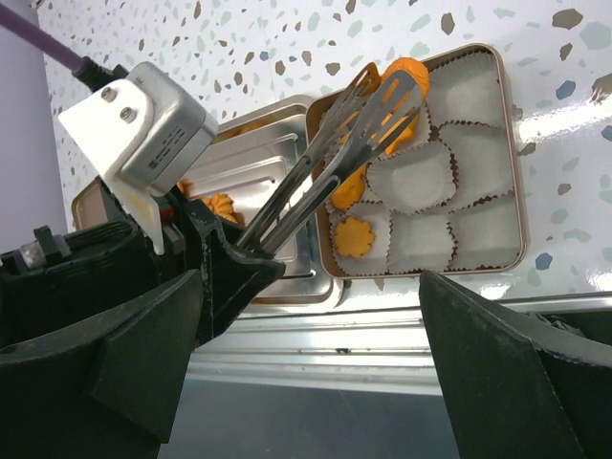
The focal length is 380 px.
[request] How far apart sideways are the gripper tips and the orange cookie seen at column 354, row 238, and in what direction? In metres, please.
[reply] Right: 0.044 meters
[request] Does the TCP fall short of the orange cookie seen at column 354, row 238 after 0.087 meters along its heading?
[reply] Yes
